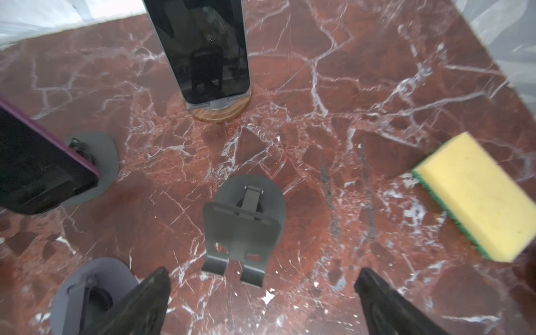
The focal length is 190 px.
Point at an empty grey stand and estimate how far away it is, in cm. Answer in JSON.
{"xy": [243, 229], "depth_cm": 14.2}
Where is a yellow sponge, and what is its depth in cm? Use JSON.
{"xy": [469, 197], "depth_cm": 20.3}
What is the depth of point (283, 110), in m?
0.25
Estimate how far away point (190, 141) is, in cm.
23.5
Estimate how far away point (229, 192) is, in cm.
22.0
